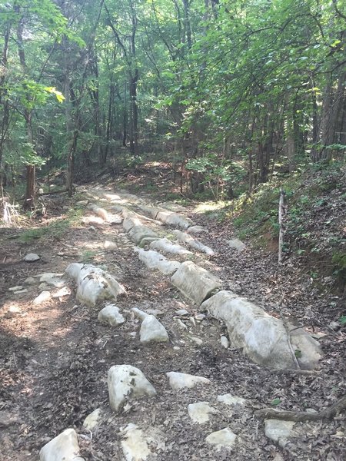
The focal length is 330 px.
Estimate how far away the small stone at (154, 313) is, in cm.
527.9
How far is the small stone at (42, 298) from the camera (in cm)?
588.3
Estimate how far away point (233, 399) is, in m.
3.299
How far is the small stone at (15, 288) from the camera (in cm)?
631.6
